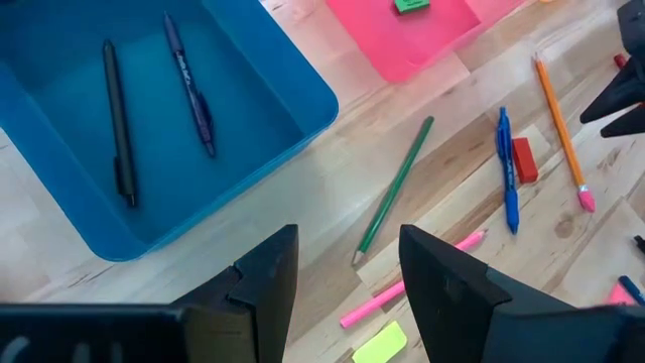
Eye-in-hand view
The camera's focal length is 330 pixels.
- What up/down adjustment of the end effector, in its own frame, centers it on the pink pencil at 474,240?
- down 10.6 cm
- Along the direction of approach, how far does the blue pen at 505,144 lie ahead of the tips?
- 25.5 cm
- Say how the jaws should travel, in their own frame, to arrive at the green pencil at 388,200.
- right 4.9 cm; down 6.3 cm; forward 18.8 cm
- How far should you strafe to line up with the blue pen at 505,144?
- right 18.8 cm
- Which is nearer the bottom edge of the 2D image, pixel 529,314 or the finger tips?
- pixel 529,314
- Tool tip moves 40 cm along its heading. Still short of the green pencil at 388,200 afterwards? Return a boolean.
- false
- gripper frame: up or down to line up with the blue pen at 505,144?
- down
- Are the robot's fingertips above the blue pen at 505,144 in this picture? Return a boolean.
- false
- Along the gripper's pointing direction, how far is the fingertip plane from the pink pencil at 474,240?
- 18.6 cm
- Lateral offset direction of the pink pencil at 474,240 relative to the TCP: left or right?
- right
